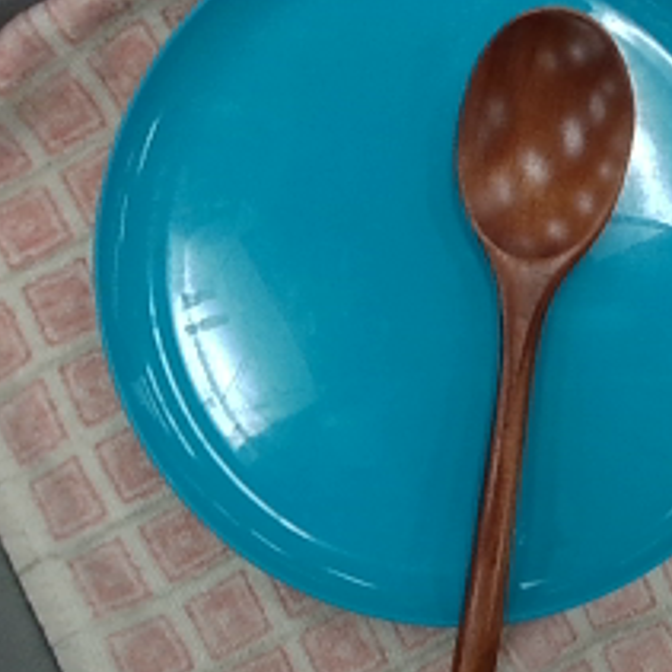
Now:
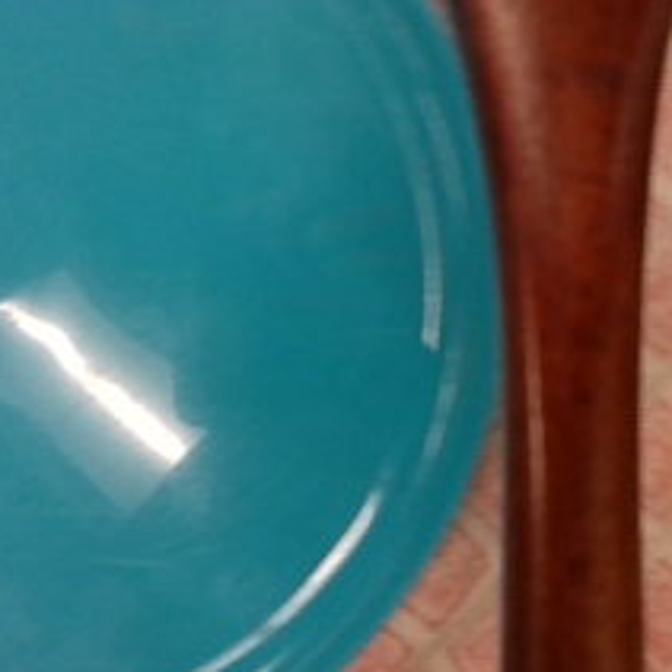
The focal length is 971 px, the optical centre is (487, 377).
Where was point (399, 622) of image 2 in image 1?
[652, 576]
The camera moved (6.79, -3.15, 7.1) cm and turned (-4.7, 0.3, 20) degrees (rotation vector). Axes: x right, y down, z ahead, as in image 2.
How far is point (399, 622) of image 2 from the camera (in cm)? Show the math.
Same point in image 1: (652, 576)
Lens distortion: small
Without the rotation = (652, 576) rotated by (4.7, -0.3, -20) degrees = (689, 429)
Parallax in x = 689 − 399 = 290 px
Pixels from centre = 689 − 487 = 202 px
Depth = (focal length × move right − pixels from centre × move ahead) / parallax = (971 × 6.79 − 202 × 7.1) / 290 = (6593.09 − 1434.2) / 290 = 5158.89 / 290 = 17.8 cm
